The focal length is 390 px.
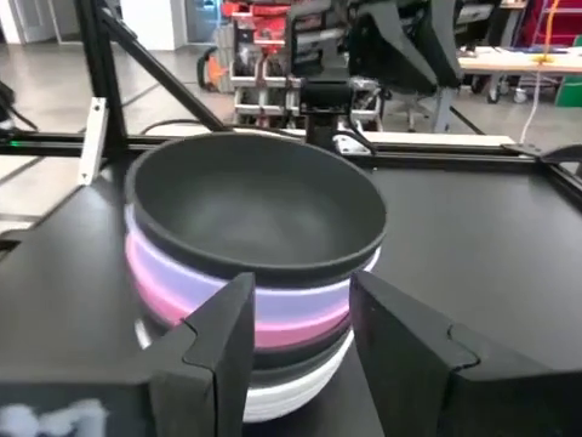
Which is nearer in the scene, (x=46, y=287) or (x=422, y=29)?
(x=422, y=29)

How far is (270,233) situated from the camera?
274mm

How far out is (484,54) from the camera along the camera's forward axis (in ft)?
7.638

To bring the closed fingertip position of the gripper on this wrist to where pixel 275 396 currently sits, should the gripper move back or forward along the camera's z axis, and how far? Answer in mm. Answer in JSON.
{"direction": "forward", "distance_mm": 101}

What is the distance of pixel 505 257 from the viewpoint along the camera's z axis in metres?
0.443

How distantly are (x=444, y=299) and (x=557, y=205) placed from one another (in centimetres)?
28.5

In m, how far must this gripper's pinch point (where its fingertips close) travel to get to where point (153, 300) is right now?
0.111

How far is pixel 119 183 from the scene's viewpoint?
58.1 centimetres

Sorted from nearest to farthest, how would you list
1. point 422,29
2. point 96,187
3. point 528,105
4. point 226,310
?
point 226,310, point 422,29, point 96,187, point 528,105

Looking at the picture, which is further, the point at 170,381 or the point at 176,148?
the point at 176,148

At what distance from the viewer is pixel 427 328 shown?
0.073 m

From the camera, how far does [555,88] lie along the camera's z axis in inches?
150.16

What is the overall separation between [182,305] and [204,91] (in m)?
3.792

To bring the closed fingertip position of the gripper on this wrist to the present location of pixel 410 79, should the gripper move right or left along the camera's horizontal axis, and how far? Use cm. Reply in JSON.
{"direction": "right", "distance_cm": 8.4}

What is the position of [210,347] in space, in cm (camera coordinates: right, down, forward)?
(-1.3, 2.1, 6.3)

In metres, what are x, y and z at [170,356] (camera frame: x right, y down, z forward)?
(-0.019, 0.021, 0.060)

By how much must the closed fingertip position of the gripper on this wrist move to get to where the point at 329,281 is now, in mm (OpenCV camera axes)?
(15, 10, 74)

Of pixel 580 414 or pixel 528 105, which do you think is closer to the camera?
pixel 580 414

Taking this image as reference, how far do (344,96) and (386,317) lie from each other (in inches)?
23.06

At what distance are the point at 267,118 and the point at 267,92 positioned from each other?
0.147 metres

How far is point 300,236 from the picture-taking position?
272 mm

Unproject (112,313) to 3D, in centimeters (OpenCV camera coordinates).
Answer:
(-16.5, 8.8, 34.9)

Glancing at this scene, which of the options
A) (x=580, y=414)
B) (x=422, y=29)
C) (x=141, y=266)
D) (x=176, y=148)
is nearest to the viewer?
(x=580, y=414)

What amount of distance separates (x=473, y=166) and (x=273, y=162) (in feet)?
1.593

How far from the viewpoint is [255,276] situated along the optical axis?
168 mm

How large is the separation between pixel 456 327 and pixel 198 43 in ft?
17.393

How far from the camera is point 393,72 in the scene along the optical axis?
30.2cm
